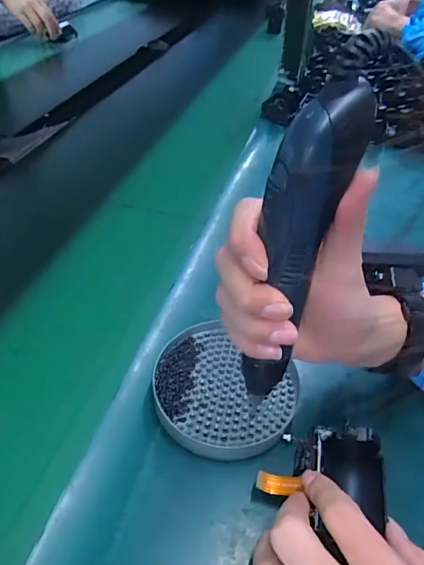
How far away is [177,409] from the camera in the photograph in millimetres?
333

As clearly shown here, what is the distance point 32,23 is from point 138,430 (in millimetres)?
1056

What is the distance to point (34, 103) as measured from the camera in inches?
41.36

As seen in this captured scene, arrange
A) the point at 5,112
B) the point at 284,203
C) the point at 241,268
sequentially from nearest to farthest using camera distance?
the point at 284,203, the point at 241,268, the point at 5,112

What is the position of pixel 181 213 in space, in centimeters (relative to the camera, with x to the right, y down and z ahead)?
(-3.7, -8.7, 55.5)

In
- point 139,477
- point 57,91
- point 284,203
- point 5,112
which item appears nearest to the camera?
point 284,203

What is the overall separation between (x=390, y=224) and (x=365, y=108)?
457mm

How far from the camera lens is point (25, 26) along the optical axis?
1038mm

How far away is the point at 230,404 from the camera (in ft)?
1.119

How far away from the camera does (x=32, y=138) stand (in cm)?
66.8

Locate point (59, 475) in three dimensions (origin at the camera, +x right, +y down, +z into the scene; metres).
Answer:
(-0.103, 0.130, 0.305)

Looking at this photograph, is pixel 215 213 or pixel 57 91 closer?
pixel 215 213

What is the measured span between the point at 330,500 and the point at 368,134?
0.627 feet

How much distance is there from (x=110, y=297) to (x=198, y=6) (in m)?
1.269

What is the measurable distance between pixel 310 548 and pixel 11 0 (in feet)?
3.884

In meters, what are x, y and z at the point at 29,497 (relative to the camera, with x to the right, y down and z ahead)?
(-0.118, 0.140, 0.294)

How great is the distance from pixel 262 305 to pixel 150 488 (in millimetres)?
156

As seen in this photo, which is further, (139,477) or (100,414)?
(100,414)

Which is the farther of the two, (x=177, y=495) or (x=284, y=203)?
(x=177, y=495)

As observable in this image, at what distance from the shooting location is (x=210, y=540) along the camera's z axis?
11.09 inches

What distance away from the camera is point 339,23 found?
1.129 m

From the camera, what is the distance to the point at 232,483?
0.308 meters

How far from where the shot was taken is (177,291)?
43.6cm
